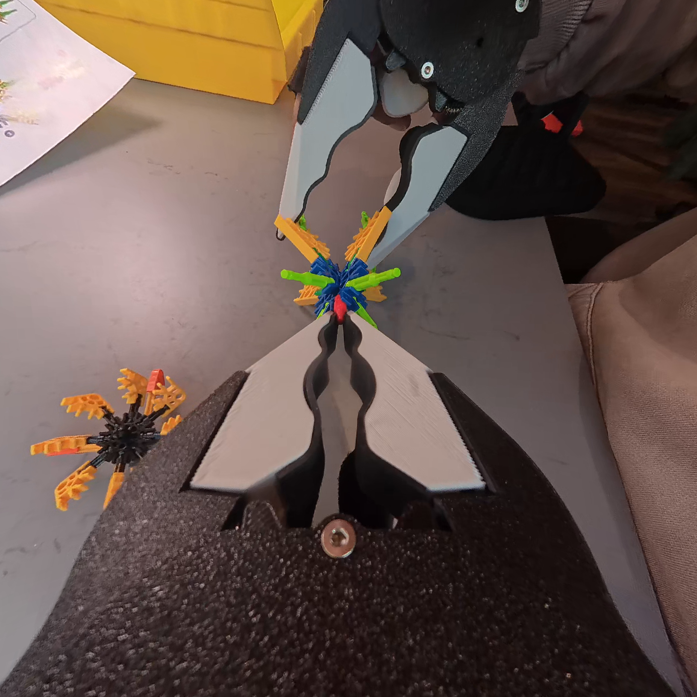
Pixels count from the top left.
what is distance of point column 509, row 497 to the camera
[meters] Number only. 0.063
Along the viewing direction, how far away is point column 301, row 23 in meters? Number only. 0.329
Relative to the camera, is point column 87, row 113 nearer than point column 18, row 371? Yes or no? No
